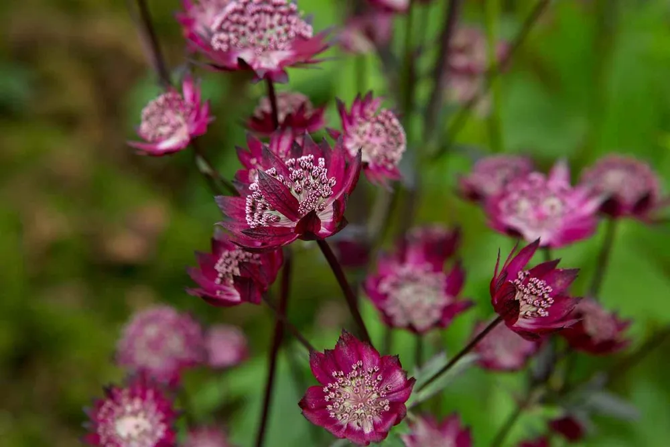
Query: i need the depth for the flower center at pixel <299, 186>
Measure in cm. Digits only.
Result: 18.8
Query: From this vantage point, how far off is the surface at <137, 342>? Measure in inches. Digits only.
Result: 11.4
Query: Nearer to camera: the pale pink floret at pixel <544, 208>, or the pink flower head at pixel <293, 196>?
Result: pink flower head
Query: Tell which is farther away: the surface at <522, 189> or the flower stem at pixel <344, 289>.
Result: surface at <522, 189>
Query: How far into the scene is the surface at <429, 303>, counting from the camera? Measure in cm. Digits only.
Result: 25.2
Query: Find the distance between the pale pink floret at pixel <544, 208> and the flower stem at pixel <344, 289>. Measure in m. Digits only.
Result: 0.092
